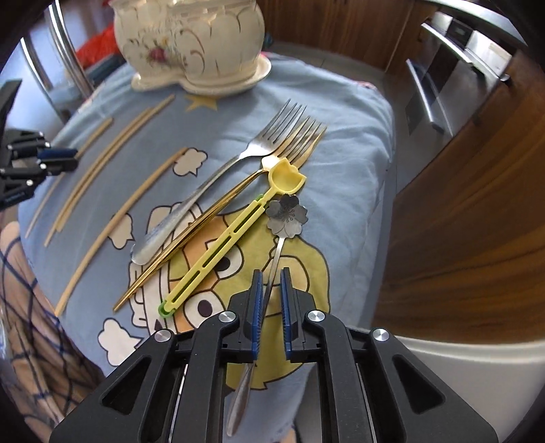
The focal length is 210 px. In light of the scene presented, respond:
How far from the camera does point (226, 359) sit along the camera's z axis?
0.215 feet

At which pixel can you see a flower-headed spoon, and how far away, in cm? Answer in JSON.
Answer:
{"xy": [286, 215], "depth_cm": 13.7}

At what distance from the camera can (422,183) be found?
45.2cm

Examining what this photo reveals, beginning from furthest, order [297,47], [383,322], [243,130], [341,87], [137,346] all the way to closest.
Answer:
1. [297,47]
2. [383,322]
3. [341,87]
4. [243,130]
5. [137,346]

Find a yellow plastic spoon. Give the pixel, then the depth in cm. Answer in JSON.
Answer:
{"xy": [235, 234], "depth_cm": 13.4}

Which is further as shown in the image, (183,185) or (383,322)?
(383,322)

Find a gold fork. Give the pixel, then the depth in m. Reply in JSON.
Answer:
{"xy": [216, 208], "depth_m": 0.138}

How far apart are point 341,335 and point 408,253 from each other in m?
0.484

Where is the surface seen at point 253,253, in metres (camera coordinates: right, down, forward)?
(-0.012, 0.018, 0.133)

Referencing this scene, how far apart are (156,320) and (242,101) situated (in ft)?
0.682

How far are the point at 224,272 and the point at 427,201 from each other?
1.638 feet

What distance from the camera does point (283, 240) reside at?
135 millimetres

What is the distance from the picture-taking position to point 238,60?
5.66 inches

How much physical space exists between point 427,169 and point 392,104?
623 mm

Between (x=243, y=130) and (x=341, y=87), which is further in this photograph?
(x=341, y=87)

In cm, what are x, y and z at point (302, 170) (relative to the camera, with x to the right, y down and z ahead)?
(2.2, -4.2, 15.5)

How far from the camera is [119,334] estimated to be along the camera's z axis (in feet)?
0.349

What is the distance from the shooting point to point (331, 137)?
167 mm

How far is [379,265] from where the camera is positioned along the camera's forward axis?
1.929 ft

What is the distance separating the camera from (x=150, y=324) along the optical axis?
113 millimetres

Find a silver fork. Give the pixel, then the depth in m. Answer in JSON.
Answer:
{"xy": [211, 180], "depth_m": 0.149}
